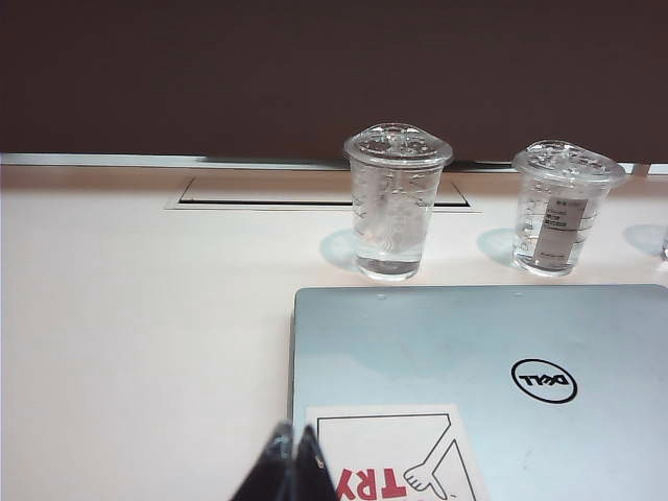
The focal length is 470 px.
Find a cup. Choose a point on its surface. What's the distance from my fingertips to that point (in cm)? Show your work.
Where the fingertips would meet: pixel (296, 441), depth ≈ 9.5 cm
Cup: pixel (398, 161), depth ≈ 38.9 cm
Forward = object depth - fingertip depth = 38.9 - 9.5 = 29.4 cm
Right of the fingertips ≈ 5.5 cm
Down from the fingertips ≈ -11.2 cm
Distance = √(forward² + right² + down²) = √(29.4² + 5.5² + (-11.2)²) = 31.9 cm
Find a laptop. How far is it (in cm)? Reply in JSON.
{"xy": [553, 371], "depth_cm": 31.8}
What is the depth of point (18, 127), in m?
0.674
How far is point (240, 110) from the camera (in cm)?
67.5
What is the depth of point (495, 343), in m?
0.341
